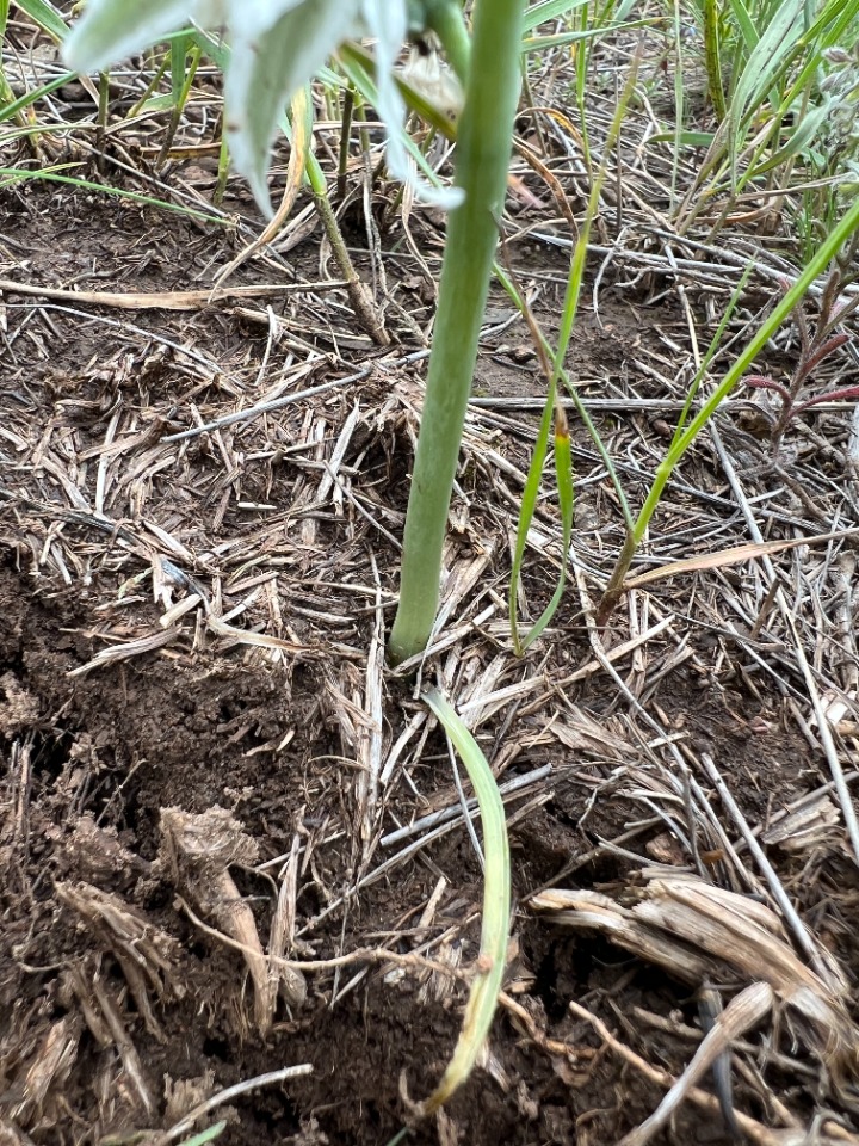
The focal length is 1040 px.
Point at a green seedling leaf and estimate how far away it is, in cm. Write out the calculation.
Location: (490, 907)
Opposite edges: (437, 1108), (451, 707)
Apparent span = sqrt((451 - 437)**2 + (1108 - 707)**2) = 401 px
Real span ~ 5.0 cm
Distance from the camera = focal length * real span / apparent span = 1040 * 5.0 / 401 = 13.0 cm
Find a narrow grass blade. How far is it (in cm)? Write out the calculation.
Location: (561, 417)
Opposite edges: (523, 651), (637, 54)
Apparent span = sqrt((637 - 523)**2 + (651 - 54)**2) = 608 px
Real span ~ 8.2 cm
Distance from the camera = focal length * real span / apparent span = 1040 * 8.2 / 608 = 14.0 cm
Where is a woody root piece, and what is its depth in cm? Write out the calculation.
Location: (224, 903)
Opposite edges: (179, 809), (291, 1005)
Apparent span = sqrt((291 - 179)**2 + (1005 - 809)**2) = 226 px
Real span ~ 3.2 cm
Distance from the camera = focal length * real span / apparent span = 1040 * 3.2 / 226 = 14.7 cm
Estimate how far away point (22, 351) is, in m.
0.202
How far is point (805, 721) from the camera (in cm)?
16.7
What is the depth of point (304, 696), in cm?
16.2
